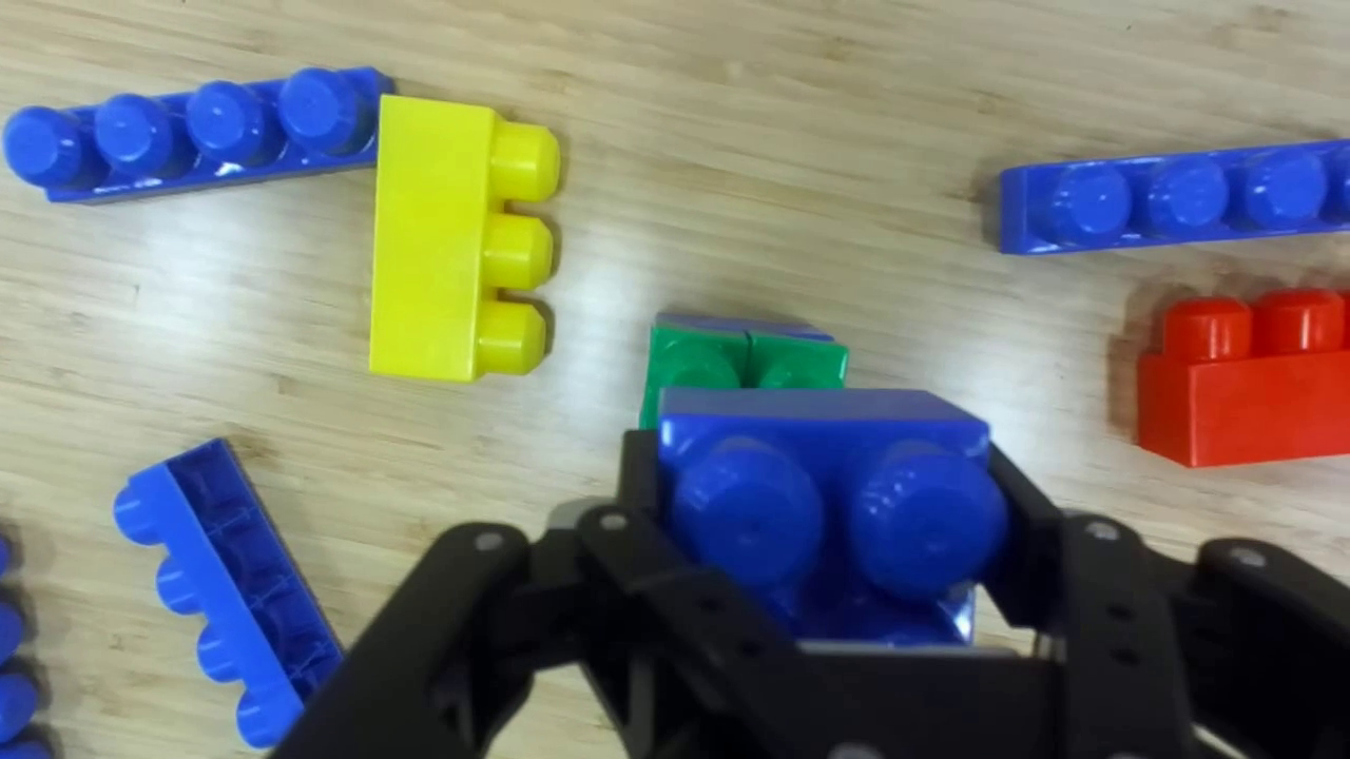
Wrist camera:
Prompt: Seen from the wrist camera, is moving the yellow brick at pixel x=466, y=161 toward the blue block at pixel x=138, y=146 a move to the right or to the left?
Options: left | right
Response: left

Prompt: The yellow brick at pixel x=466, y=161 wider than 0.1 m?
Options: No | Yes
Response: No

